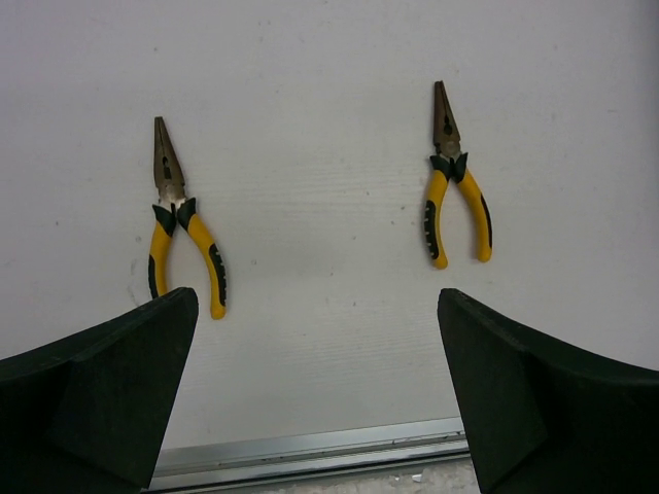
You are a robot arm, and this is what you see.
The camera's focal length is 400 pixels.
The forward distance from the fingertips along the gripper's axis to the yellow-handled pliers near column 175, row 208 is 139 millimetres.
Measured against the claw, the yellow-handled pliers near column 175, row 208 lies left.
